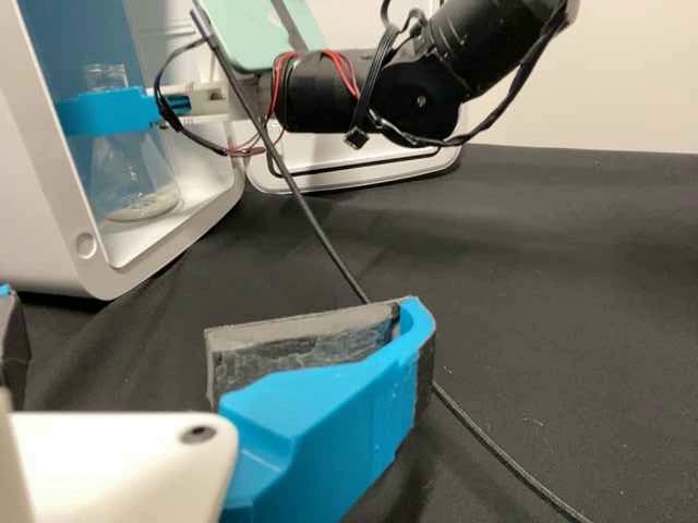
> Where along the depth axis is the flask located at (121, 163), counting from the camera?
Looks like 42.8 centimetres.
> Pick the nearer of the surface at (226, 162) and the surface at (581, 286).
It's the surface at (581, 286).
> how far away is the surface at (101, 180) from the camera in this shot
Estimated at 43.2 centimetres.
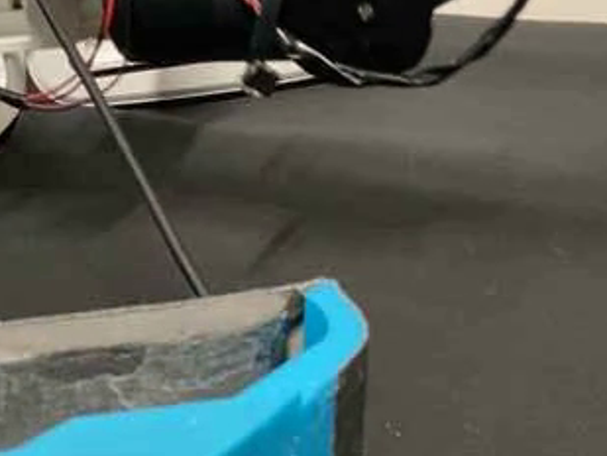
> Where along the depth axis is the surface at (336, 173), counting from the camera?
Looks like 45.7 centimetres.
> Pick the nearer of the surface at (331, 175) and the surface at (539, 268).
It's the surface at (539, 268).
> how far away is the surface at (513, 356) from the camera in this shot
Estimated at 32.1 centimetres.
